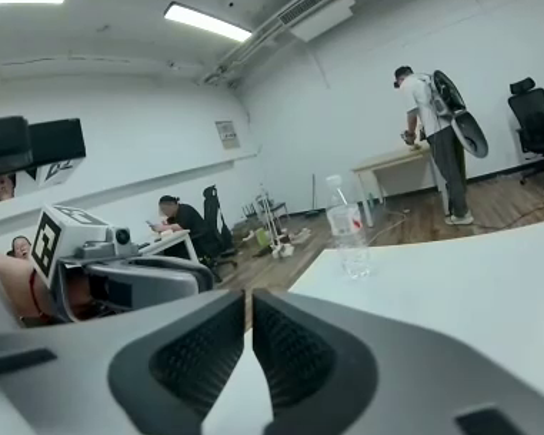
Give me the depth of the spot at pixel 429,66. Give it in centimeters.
206.3 cm
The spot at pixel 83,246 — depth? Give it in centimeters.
16.0 cm
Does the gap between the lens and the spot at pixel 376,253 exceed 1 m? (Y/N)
N
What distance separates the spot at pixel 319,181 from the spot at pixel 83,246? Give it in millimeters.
3589 mm
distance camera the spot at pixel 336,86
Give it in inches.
110.2 in
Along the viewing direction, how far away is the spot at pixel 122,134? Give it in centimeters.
216.7 cm
